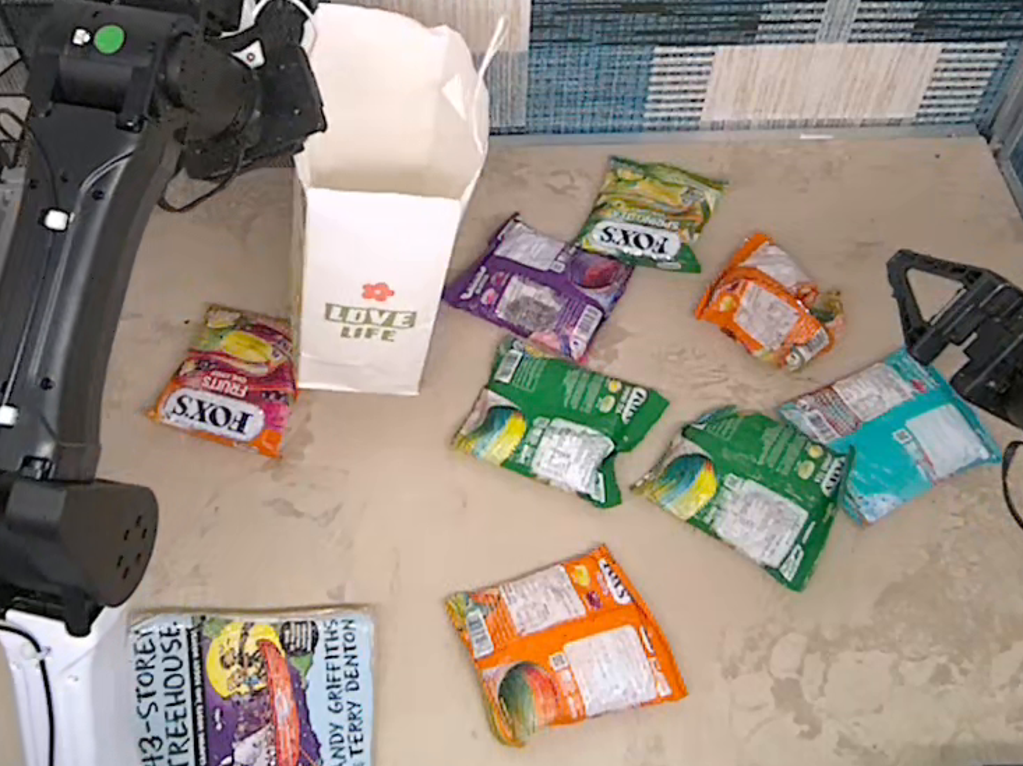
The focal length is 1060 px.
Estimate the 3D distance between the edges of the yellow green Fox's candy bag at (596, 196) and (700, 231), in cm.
11.7
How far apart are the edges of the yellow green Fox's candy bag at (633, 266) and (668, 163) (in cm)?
14.4
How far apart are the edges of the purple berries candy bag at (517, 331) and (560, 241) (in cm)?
11.1
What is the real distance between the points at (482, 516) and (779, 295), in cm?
36.2
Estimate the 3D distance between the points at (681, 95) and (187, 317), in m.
0.62
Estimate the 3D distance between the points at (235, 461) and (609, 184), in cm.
50.4
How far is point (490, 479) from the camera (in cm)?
95.4
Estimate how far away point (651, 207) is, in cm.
113.5
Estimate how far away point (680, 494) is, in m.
0.94
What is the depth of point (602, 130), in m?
1.29
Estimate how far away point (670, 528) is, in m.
0.94
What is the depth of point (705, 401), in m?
1.02
